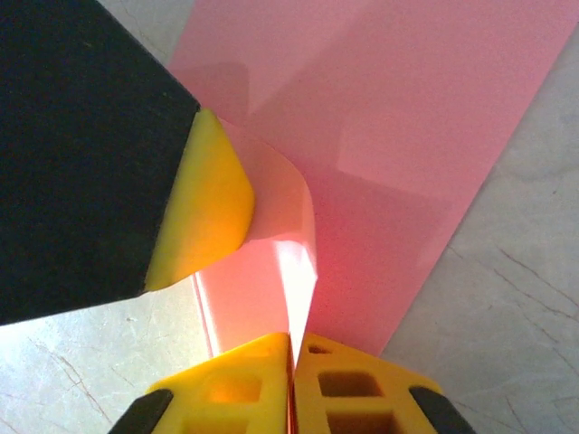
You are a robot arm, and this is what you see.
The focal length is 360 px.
ok so pixel x=64, y=120 and pixel x=412, y=94, which one is further away from the camera in this shot
Reply in plain English.

Seen from the camera, of pixel x=64, y=120 and pixel x=412, y=94 the further one is pixel x=412, y=94.

Under 1.6 inches from the camera, pixel x=408, y=173? (yes/no)

no

Straight-line distance, pixel x=289, y=140 to pixel x=342, y=233? Reply in plain English.

The distance from pixel x=289, y=140 to pixel x=342, y=233 is 1.1 inches.

please estimate depth for pixel x=543, y=361
Reply in plain English.

From the lens, pixel x=543, y=361 is about 2.9 inches away.

From the camera, how far is pixel x=342, y=233? Reply in plain English.

In this image, the depth of pixel x=342, y=233 is roughly 3.6 inches.

Range to pixel x=460, y=340? Reply in plain English.

Measured from the camera, pixel x=460, y=340 is 3.1 inches away.

How far do you reckon pixel x=460, y=340 is from pixel x=543, y=361? Reply in plain English.

The 3D distance between pixel x=460, y=340 and pixel x=543, y=361 comes to 0.6 inches.

please estimate depth for pixel x=289, y=140
Reply in plain English.

Looking through the camera, pixel x=289, y=140 is about 3.8 inches away.

